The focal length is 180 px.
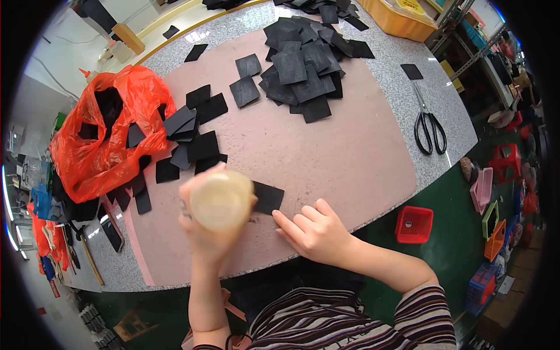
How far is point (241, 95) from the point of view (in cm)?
33.1

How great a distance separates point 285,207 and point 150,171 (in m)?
0.308

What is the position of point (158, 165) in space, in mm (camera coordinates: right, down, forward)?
(-261, -26, 328)

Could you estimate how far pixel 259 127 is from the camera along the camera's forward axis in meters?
0.325

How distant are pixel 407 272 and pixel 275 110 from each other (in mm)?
393

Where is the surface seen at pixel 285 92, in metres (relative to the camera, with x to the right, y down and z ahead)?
(0.014, -0.162, 0.311)

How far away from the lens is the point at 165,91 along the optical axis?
0.314 m

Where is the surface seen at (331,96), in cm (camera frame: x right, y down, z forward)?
(10.4, -16.0, 31.3)

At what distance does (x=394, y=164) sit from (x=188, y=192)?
0.360m

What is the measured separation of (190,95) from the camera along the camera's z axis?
0.342m

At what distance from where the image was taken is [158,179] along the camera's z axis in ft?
1.068

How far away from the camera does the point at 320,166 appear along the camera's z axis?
31.4 cm

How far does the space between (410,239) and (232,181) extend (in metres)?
1.184

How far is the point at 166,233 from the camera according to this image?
1.041 ft

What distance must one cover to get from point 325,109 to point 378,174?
0.160m

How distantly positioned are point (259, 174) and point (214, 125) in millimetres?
137

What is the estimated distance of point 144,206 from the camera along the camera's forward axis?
319mm

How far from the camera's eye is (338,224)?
264mm
